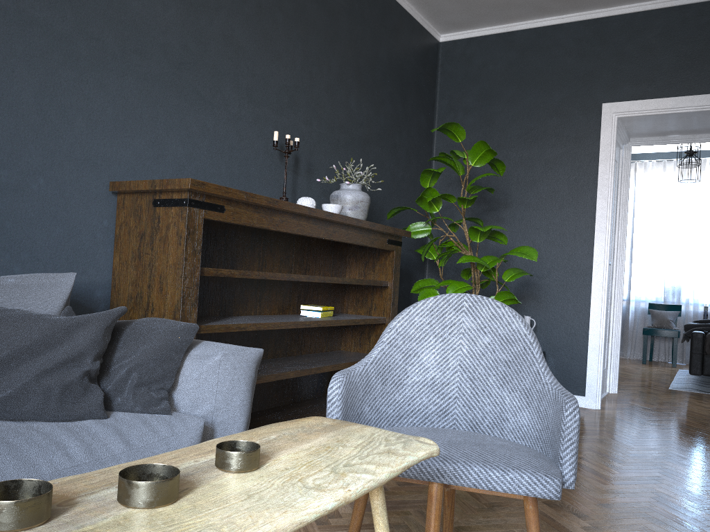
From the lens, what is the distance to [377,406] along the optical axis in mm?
1794

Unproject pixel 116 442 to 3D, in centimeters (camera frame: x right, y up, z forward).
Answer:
(-60, -42, 154)

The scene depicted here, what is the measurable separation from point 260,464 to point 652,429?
3.72 m

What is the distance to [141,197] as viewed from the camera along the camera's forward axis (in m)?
2.45

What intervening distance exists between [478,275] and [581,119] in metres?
1.73

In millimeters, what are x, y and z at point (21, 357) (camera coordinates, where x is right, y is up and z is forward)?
(-840, -207, 1550)

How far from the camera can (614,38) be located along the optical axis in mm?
4604

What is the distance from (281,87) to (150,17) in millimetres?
932

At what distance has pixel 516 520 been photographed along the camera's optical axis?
2.22 meters

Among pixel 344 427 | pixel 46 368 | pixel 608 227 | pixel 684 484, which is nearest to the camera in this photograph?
pixel 344 427

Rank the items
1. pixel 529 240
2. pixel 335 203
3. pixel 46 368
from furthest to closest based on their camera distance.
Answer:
pixel 529 240
pixel 335 203
pixel 46 368

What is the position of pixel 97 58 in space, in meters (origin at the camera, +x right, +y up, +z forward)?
(-1.02, 0.86, 2.44)

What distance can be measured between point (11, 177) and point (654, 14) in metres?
4.39

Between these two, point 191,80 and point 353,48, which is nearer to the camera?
point 191,80

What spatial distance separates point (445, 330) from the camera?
187 cm

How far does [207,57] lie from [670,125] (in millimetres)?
3763

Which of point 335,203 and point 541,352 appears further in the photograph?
point 335,203

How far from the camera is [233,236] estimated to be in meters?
3.11

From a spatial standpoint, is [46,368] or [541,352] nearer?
[46,368]

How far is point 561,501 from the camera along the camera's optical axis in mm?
2462

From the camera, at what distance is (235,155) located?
3155 millimetres

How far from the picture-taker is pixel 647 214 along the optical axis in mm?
8595

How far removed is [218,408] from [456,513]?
1.00 meters
